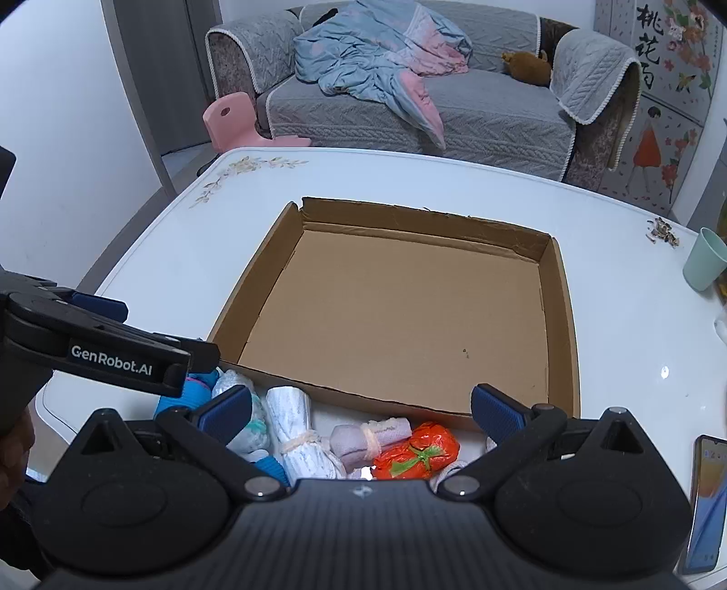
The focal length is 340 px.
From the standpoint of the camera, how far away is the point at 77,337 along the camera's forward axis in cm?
9.5

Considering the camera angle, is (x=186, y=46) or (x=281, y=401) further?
(x=186, y=46)

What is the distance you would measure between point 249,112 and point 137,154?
52.2 cm

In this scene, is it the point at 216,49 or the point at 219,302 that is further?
the point at 216,49

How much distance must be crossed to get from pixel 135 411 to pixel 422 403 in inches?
10.81

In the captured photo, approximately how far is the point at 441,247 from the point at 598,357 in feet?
0.687

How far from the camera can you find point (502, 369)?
0.894 feet

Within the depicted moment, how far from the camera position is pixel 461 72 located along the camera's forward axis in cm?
105.3

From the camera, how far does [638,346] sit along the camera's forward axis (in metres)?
0.274

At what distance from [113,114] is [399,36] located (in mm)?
1147

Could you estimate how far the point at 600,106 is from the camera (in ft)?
2.240

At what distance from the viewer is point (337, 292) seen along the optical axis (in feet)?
1.103

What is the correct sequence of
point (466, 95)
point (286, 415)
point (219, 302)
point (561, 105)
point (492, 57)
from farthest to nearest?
1. point (492, 57)
2. point (466, 95)
3. point (561, 105)
4. point (219, 302)
5. point (286, 415)

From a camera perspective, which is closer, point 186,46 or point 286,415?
point 286,415

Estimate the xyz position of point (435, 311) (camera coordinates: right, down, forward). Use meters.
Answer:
(0.068, 0.001, 0.315)

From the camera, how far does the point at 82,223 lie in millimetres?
875

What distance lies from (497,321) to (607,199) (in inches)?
14.53

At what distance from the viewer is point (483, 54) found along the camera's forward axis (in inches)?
41.31

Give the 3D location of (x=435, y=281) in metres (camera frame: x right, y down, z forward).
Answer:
(0.073, -0.029, 0.337)

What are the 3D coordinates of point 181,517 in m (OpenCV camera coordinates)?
(-0.031, 0.035, 0.042)

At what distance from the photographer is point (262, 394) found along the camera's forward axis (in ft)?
0.881

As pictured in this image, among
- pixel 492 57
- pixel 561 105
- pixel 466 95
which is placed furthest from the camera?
pixel 492 57

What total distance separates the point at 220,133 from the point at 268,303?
0.861 metres
